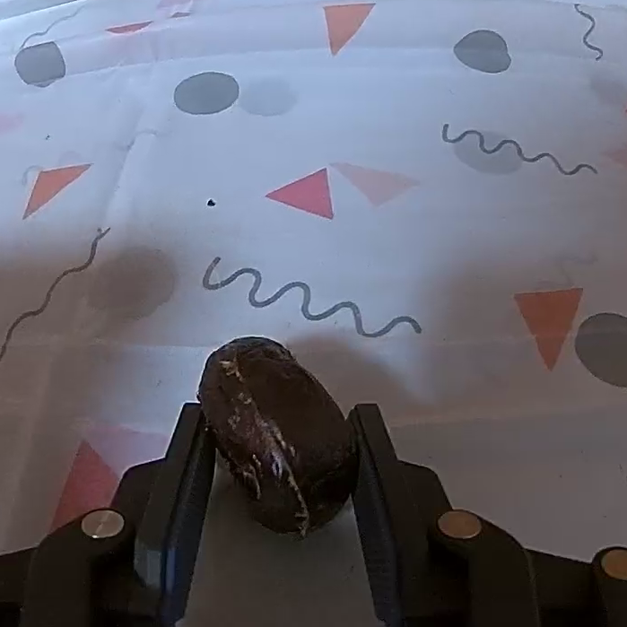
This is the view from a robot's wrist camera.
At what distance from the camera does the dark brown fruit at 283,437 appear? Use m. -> The camera sees the dark brown fruit at 283,437 at a depth of 0.10 m.
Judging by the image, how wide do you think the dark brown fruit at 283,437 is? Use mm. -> The real width of the dark brown fruit at 283,437 is roughly 24 mm.
